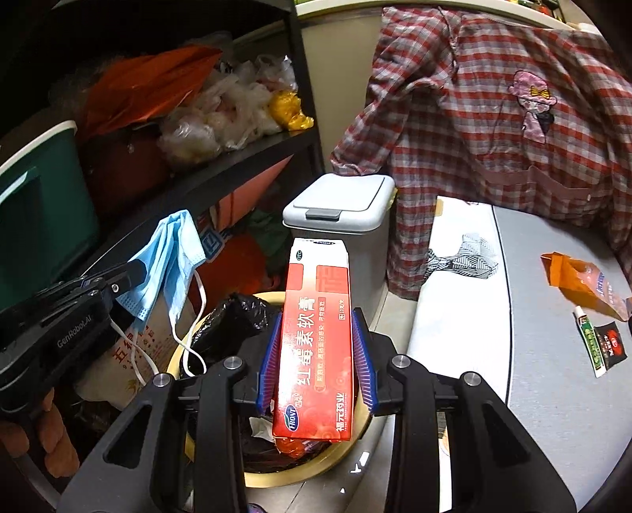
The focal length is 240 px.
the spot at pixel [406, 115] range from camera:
43.5 centimeters.
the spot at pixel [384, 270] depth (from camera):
63.4 centimeters.
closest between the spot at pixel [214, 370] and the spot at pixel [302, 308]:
The spot at pixel [214, 370].
